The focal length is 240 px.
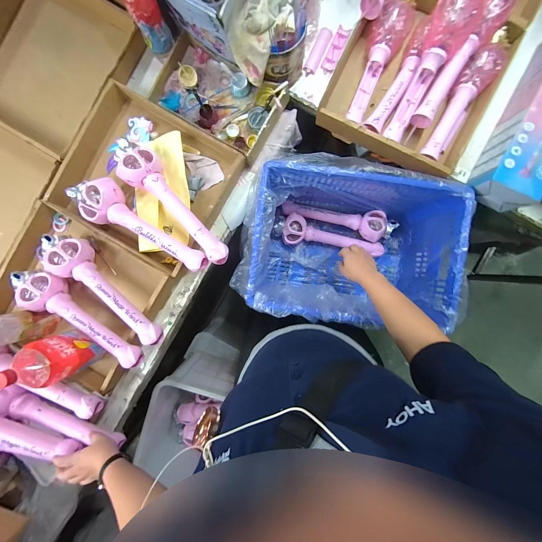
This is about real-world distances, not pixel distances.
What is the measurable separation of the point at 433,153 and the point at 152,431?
1.126 meters

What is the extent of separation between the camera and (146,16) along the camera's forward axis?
19.69 inches

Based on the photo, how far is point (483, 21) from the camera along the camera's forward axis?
50.4 cm

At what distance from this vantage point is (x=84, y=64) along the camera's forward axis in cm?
66.3

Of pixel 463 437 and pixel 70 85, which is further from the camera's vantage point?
pixel 70 85

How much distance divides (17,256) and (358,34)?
3.303 feet

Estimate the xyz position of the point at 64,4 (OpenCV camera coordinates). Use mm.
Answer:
(-533, -689, 622)

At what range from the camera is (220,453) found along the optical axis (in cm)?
25.0

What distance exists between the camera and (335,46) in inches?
23.67

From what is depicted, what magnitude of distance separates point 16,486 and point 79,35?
1.173m

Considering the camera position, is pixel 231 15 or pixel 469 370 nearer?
pixel 469 370

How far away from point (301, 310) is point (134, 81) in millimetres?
726

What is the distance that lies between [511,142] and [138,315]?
0.916 metres

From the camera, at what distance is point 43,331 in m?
0.601

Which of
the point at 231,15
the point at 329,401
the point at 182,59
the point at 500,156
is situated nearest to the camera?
the point at 329,401

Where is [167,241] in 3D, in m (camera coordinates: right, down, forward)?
(-0.239, -0.068, 0.555)

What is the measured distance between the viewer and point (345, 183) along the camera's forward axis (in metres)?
0.618

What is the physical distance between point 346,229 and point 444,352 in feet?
1.804

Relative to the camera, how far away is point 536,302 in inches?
50.67

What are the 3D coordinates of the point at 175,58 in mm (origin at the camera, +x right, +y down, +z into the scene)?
(-236, -523, 591)

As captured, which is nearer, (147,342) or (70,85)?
(147,342)

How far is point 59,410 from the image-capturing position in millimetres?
559

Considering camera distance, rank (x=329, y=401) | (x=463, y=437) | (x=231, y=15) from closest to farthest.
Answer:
(x=463, y=437), (x=329, y=401), (x=231, y=15)
